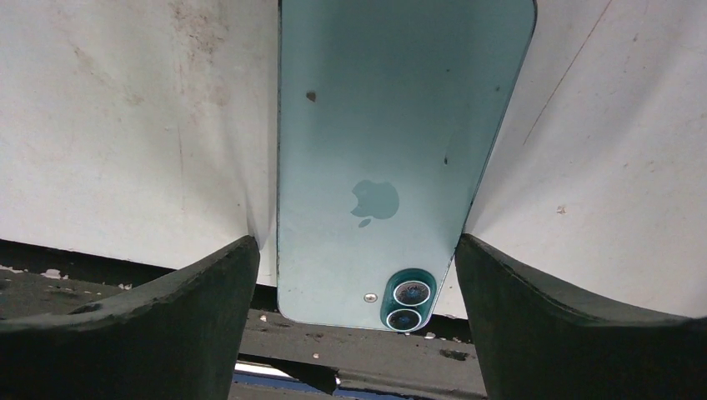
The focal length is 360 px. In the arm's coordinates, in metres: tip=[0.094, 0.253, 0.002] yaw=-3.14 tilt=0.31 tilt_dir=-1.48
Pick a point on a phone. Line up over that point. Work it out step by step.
Phone: pixel (401, 67)
Where the gripper would land: (354, 243)
Gap right in the image ≈ 0.015 m
Gap up in the image ≈ 0.072 m
Image right, in the arm's axes = (cos(yaw), sin(yaw)) = (cos(-3.14), sin(-3.14)) = (-1.000, -0.002)
Image up, in the arm's axes = (-sin(yaw), cos(yaw)) = (0.002, -1.000)
Move = gap right × image right + gap up × image up = 0.015 × (-1.000, -0.002) + 0.072 × (0.002, -1.000) = (-0.015, -0.072) m
Target = tip + move = (0.094, 0.253) + (-0.015, -0.072) = (0.079, 0.181) m
Length of the move = √((-0.015)² + (-0.072)²) = 0.074 m
Already lined up (within 0.02 m)? 0.074 ≥ 0.02, so no
